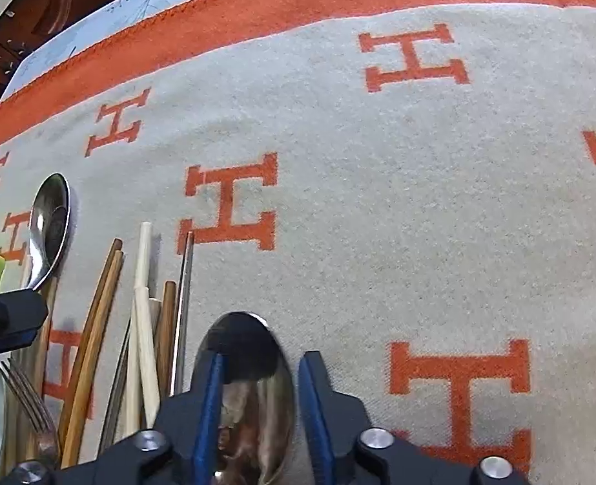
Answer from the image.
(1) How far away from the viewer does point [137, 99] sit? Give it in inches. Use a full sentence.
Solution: Seen from the camera, point [137, 99] lies at a depth of 7.6 in.
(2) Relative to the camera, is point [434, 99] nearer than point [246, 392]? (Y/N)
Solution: N
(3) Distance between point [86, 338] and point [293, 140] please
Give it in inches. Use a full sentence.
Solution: Measured in 3D, the distance from point [86, 338] to point [293, 140] is 4.3 in.
